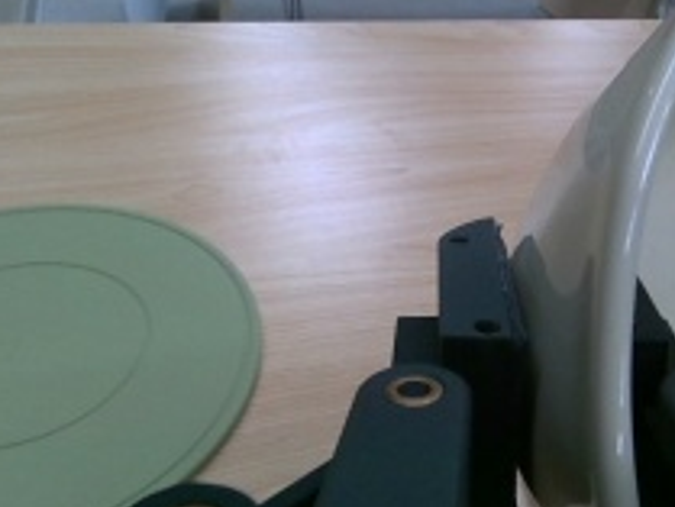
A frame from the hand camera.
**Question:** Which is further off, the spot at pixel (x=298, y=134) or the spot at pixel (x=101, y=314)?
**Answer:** That's the spot at pixel (x=298, y=134).

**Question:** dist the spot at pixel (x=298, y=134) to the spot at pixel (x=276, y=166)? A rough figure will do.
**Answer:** Just about 3 cm.

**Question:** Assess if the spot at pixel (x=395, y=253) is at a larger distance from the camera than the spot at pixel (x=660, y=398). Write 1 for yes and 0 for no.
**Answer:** 1

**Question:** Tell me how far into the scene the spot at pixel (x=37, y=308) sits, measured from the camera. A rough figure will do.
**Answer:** Looks like 27 cm.

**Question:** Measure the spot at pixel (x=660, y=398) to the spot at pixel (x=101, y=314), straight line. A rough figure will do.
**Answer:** 24 cm

